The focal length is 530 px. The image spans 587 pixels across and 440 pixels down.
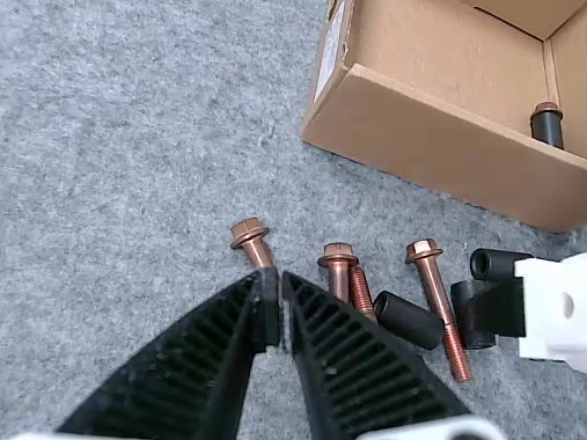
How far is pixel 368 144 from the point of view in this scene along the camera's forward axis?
28.7 cm

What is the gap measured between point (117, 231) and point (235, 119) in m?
0.092

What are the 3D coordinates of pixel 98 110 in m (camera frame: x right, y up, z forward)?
(-0.104, 0.059, 0.282)

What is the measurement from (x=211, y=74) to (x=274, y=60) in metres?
0.043

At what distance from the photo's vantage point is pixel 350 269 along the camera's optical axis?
267mm

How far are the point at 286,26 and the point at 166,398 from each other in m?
0.295

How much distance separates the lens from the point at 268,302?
0.398 ft

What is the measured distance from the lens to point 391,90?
0.241 metres

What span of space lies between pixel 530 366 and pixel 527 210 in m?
0.087

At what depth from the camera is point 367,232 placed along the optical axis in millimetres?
294

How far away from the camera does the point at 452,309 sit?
0.277 m

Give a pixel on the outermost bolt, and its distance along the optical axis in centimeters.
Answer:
(254, 243), 25.5 centimeters

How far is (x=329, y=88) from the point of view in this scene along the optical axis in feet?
0.828

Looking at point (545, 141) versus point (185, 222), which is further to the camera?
point (545, 141)

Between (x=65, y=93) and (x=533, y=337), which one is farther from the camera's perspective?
(x=65, y=93)

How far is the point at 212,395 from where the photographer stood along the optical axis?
93 millimetres

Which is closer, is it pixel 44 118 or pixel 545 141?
pixel 44 118

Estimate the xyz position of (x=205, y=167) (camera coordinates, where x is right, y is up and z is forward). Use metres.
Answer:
(-0.048, 0.029, 0.286)
